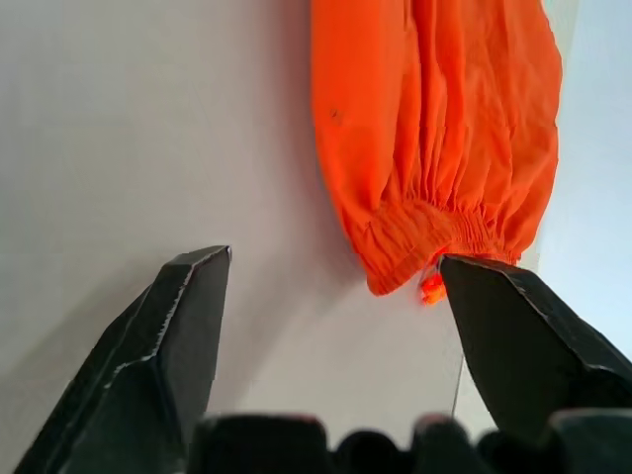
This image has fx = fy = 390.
### Which is further off, the point at [539, 299] or the point at [193, 173]? Use a full sentence.
Ranking the point at [539, 299] and the point at [193, 173] by depth, the farther comes out as the point at [193, 173].

### Which is further off, the point at [316, 139] or the point at [171, 31]? Use a full sentence.
Ranking the point at [316, 139] and the point at [171, 31] by depth, the farther comes out as the point at [316, 139].

### Which is further off, the point at [468, 88] or the point at [316, 272]? Use a full sentence.
Ranking the point at [468, 88] and the point at [316, 272] by depth, the farther comes out as the point at [468, 88].

### Along the viewing direction, how far away is the point at [56, 217]? Use a full sentence.
Measured from the camera, the point at [56, 217] is 8.2 centimeters away.

### Measure the point at [171, 31] to the point at [316, 272], straight line. Use a full sentence.
The estimated distance from the point at [316, 272] to the point at [171, 31] is 9.2 centimeters.

